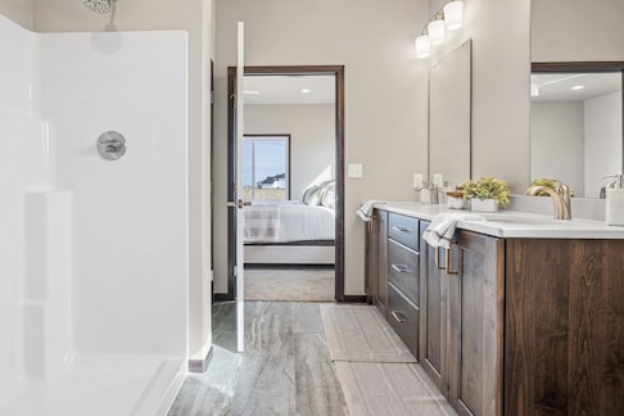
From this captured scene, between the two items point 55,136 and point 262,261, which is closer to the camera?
point 55,136

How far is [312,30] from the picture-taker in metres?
3.54

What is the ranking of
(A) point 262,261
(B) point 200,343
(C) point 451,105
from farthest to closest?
(A) point 262,261
(C) point 451,105
(B) point 200,343

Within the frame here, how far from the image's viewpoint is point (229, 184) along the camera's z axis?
3.52 metres

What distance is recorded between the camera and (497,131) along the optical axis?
102 inches

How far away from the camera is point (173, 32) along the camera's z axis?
1.96m

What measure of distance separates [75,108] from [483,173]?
2390 mm

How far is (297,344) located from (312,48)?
238 centimetres

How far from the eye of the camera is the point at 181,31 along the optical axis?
199cm

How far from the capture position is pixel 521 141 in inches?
91.9

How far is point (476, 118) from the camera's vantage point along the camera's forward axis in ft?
9.34

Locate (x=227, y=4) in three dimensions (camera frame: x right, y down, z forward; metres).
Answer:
(-0.72, -1.72, 3.49)

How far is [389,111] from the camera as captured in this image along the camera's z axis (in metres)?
3.60

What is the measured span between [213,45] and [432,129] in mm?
1928

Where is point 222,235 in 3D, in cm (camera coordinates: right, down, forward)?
(-76, 23, 353)

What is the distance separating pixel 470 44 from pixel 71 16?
7.97 ft

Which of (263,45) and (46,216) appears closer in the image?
(46,216)

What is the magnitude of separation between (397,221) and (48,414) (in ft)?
6.77

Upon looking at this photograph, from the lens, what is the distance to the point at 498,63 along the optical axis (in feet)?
8.37

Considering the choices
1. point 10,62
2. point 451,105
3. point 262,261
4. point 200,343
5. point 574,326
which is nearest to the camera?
point 574,326

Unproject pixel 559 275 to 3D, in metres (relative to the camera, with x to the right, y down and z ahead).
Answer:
(0.78, 0.21, 1.44)

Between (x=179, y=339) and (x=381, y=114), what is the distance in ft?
8.05
